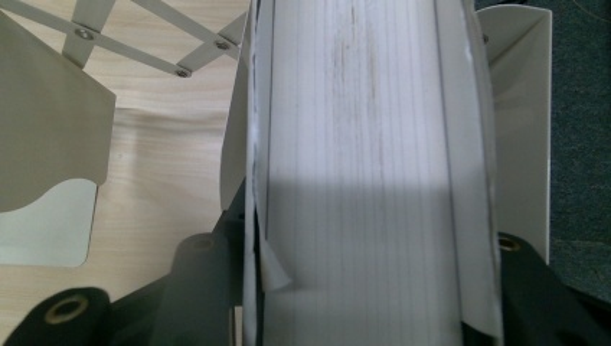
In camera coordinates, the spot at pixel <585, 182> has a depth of 90.1 cm.
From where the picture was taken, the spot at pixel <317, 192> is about 6.9 cm away.
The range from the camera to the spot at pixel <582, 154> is 91.2 cm.
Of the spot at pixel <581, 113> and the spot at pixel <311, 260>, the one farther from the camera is the spot at pixel <581, 113>.
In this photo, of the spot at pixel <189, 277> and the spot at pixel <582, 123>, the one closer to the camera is the spot at pixel <189, 277>.
